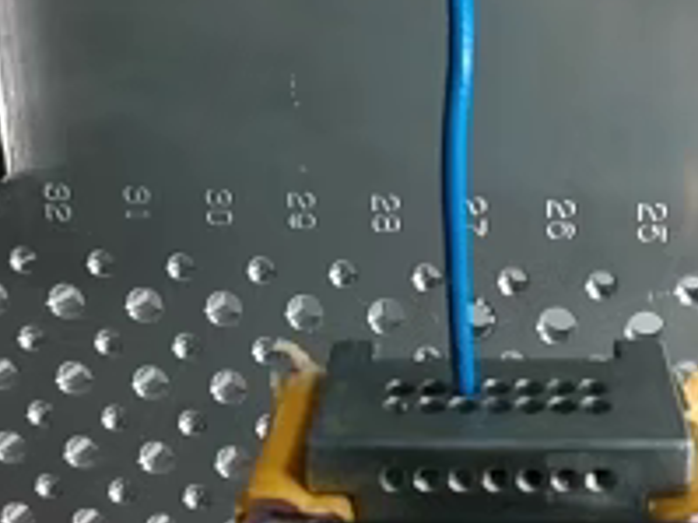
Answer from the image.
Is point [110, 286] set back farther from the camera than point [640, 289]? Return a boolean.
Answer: True
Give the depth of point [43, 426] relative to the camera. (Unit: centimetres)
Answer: Around 28.1 cm.
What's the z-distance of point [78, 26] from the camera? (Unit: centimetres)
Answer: Around 24.9 cm.
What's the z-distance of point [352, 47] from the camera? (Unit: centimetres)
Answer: Around 23.3 cm.
